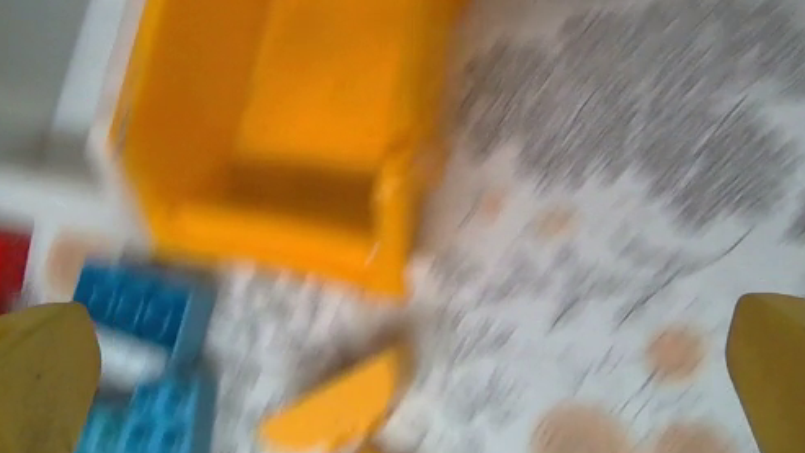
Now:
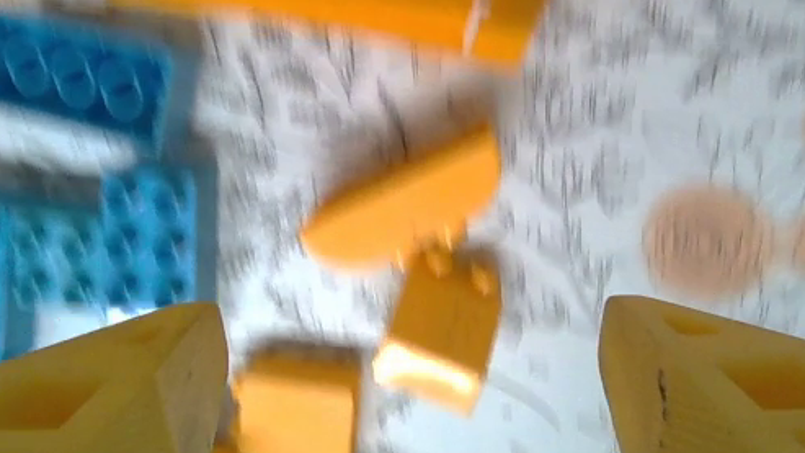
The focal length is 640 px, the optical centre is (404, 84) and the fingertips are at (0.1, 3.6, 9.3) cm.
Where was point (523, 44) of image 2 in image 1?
[403, 281]
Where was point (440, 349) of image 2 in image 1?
out of view
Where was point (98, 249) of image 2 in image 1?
[123, 438]
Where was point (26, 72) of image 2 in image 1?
[102, 302]
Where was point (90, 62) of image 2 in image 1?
[145, 297]
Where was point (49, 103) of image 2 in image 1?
[112, 325]
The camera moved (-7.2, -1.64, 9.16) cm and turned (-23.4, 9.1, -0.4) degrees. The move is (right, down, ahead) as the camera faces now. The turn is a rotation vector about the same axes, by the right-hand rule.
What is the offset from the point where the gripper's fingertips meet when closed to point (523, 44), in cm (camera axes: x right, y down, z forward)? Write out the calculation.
In image 1: (403, 281)
Lens distortion: small
Corrected for the turn = (403, 281) rotated by (23.4, -9.1, 0.4) degrees = (301, 13)
Parallax in x = 301 − 523 = -222 px
Pixels from centre = 301 − 404 = -103 px
Depth = (focal length × move right − pixels from centre × move ahead) / parallax = (640 × (-7.2) − (-103) × 9.16) / (-222) = (-4608 − (-943.48)) / (-222) = -3664.52 / (-222) = 16.5 cm
Right of the camera = (x − centre x) × depth / focal length = (523 − 404) × 16.5 / 640 = 3.1 cm
Down from the camera = (y − centre y) × depth / focal length = (44 − 84) × 16.5 / 640 = -1.0 cm
From the fingertips = (right, down, depth) − fingertips = (3.1, -1.0, 16.5) − (0.1, 3.6, 9.3) = (3.0, -4.6, 7.2) cm
Between the fingers? no
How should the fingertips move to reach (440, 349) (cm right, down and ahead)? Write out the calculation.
In image 1: out of view, so can't triangulate
Estimated depth ≈ 18.7 cm
Right of the camera = (x − centre x) × depth / focal length = (440 − 404) × 18.7 / 640 = 1.1 cm
Down from the camera = (y − centre y) × depth / focal length = (349 − 84) × 18.7 / 640 = 7.7 cm
From the fingertips = (right, down, depth) − fingertips = (1.1, 7.7, 18.7) − (0.1, 3.6, 9.3) = (1.0, 4.1, 9.4) cm
Between the fingers? no
